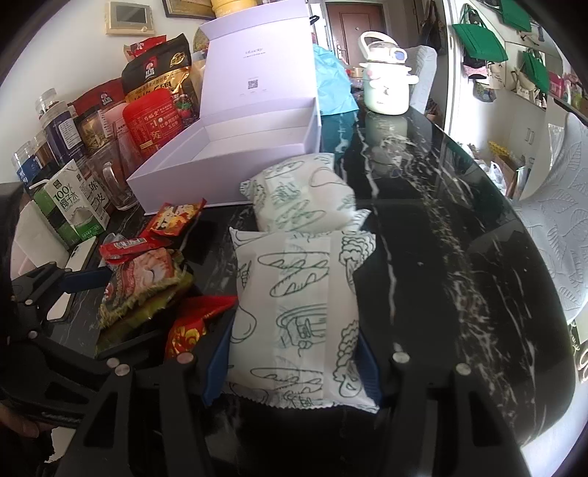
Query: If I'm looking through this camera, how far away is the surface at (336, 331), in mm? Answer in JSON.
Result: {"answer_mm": 85}
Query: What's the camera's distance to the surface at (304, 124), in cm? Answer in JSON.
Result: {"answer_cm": 33.8}
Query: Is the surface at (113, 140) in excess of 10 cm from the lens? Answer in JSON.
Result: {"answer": true}
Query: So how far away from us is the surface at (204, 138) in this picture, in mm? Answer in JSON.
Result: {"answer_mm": 366}
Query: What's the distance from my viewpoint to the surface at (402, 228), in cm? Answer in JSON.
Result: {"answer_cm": 16.9}
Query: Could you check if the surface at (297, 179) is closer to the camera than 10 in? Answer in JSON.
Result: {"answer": true}
